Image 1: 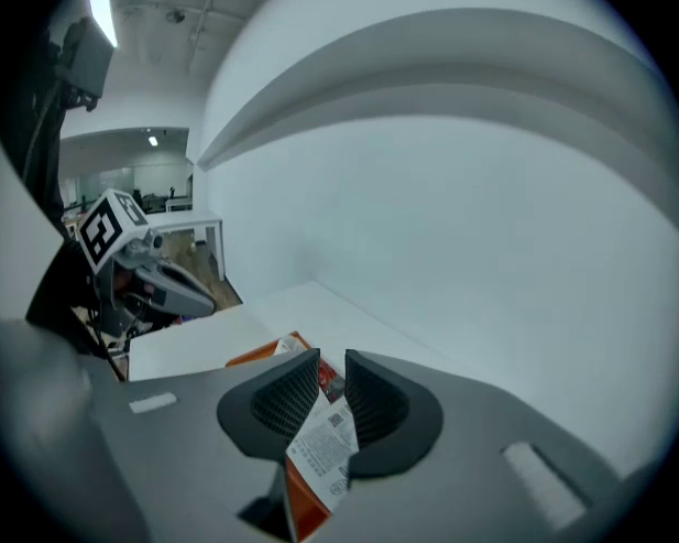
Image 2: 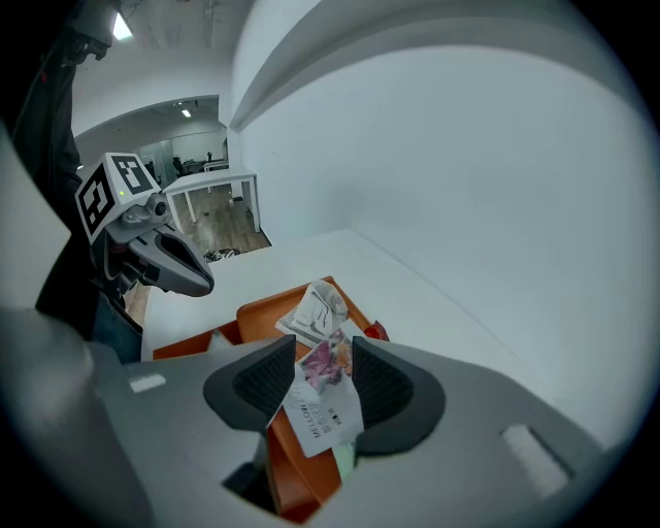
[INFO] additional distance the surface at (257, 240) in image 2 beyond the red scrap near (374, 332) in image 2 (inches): 67
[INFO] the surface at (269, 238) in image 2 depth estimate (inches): 66
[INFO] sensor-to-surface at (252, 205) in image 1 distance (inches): 37
